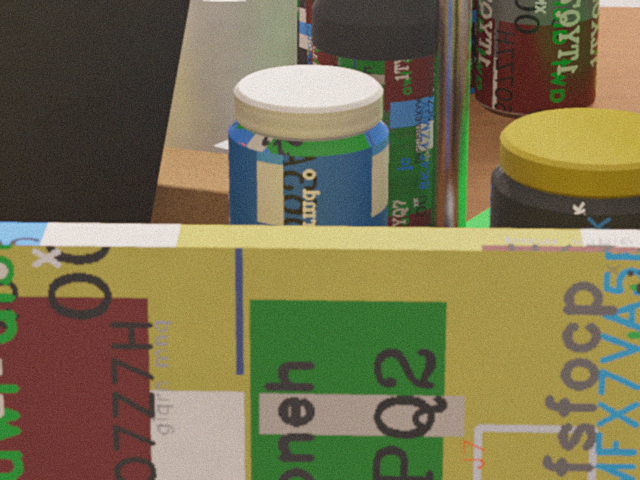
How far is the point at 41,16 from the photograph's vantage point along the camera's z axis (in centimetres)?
105.1

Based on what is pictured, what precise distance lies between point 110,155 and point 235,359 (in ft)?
1.197

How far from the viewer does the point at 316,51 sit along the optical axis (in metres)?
1.212

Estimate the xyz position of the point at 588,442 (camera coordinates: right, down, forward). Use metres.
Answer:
(0.088, 0.067, 0.787)

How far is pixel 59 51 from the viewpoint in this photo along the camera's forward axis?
107.0 centimetres

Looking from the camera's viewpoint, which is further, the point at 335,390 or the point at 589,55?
the point at 589,55

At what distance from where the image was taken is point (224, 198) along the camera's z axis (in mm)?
1196

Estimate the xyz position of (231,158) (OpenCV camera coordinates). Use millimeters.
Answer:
(-38, -35, 1018)

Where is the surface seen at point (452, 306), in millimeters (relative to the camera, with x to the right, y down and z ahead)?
(43, 21, 771)

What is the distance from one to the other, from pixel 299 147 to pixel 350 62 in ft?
0.685

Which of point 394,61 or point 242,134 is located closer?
point 242,134

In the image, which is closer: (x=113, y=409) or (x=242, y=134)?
(x=113, y=409)

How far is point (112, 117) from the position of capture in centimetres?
111.5

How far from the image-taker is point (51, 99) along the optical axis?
1.084m

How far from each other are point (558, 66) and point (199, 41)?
0.789 ft

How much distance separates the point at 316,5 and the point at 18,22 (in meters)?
0.212

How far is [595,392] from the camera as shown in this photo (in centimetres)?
78.0

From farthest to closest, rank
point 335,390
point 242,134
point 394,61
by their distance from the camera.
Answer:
point 394,61 > point 242,134 > point 335,390

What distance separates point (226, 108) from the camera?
132.1 cm

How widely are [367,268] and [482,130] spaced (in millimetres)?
669

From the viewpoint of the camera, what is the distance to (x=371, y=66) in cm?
119.3

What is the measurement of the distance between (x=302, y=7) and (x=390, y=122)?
0.258 meters

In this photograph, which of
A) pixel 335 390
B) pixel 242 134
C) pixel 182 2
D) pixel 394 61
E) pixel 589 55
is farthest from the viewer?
pixel 589 55
